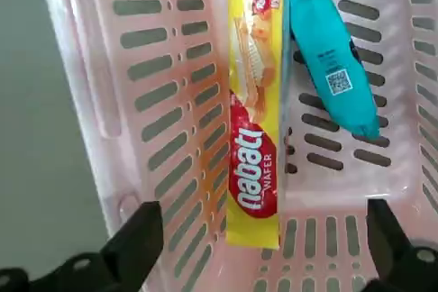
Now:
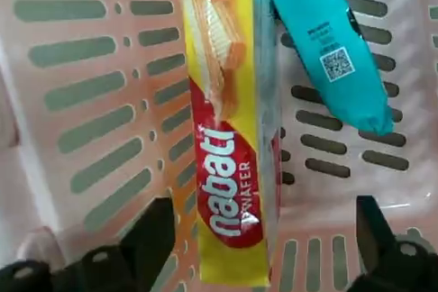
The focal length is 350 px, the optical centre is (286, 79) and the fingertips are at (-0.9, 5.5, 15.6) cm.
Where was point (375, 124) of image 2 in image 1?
[366, 130]
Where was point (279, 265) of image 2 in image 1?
[283, 236]
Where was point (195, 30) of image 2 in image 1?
[238, 56]
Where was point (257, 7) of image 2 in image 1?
[283, 41]
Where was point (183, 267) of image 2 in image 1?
[210, 232]
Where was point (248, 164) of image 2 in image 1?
[270, 156]
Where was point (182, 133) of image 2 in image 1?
[212, 128]
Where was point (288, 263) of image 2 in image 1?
[290, 236]
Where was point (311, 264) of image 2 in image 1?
[308, 237]
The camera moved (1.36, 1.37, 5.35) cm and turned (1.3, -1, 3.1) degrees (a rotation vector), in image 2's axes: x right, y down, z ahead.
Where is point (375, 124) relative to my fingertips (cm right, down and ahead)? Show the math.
Match in image 1: (366, 130)
Lens distortion: small
Corrected for the turn = (366, 130) rotated by (-1.3, 1, -3.1) degrees = (376, 134)
Shift in y = 134 - 124 = 10 px
Pixels from centre = 134 - 79 = 55 px
Depth = (focal length * move down - pixels from centre * move ahead) / shift = (350 * 1.37 - 55 * 5.35) / 10 = (479.5 - 294.25) / 10 = 185.25 / 10 = 18.5 cm
Right of the camera = (x - centre x) * depth / focal length = (375 - 286) * 18.5 / 350 = 4.7 cm
Down from the camera = (y - centre y) * depth / focal length = (124 - 79) * 18.5 / 350 = 2.4 cm
From the fingertips = (right, down, depth) - fingertips = (4.7, 2.4, 18.5) - (-0.9, 5.5, 15.6) = (5.6, -3.1, 2.9) cm
Would the fingertips close on that exact spot? no
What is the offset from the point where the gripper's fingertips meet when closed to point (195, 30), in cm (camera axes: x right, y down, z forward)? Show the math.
Match in image 1: (238, 56)
Lens distortion: small
Corrected for the turn = (238, 56) rotated by (-1.3, 1, -3.1) degrees = (243, 66)
Shift in x = 243 - 195 = 48 px
Pixels from centre = 243 - 286 = -43 px
Depth = (focal length * move right - pixels from centre * move ahead) / shift = (350 * 1.36 - (-43) * 5.35) / 48 = (476 - (-230.05)) / 48 = 706.05 / 48 = 14.7 cm
Right of the camera = (x - centre x) * depth / focal length = (195 - 286) * 14.7 / 350 = -3.8 cm
Down from the camera = (y - centre y) * depth / focal length = (30 - 79) * 14.7 / 350 = -2.1 cm
From the fingertips = (right, down, depth) - fingertips = (-3.8, -2.1, 14.7) - (-0.9, 5.5, 15.6) = (-2.9, -7.6, -0.9) cm
Would the fingertips close on that exact spot? no
